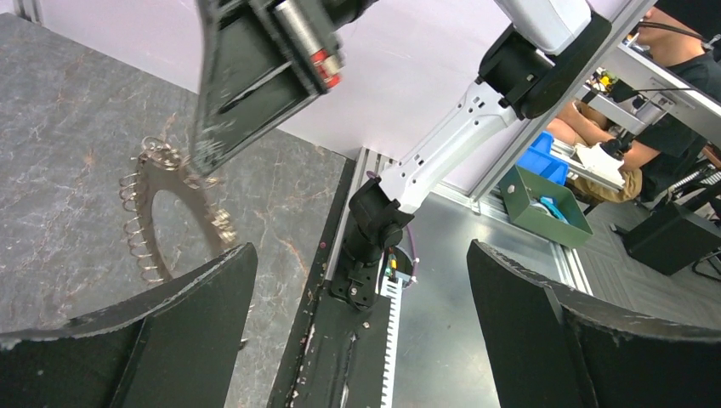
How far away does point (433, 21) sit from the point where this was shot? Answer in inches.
26.0 in
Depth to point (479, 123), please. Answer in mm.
461 mm
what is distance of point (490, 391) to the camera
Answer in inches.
21.5 in
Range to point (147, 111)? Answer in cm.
66.1 cm
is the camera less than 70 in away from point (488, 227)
Yes
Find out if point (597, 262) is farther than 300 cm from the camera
No
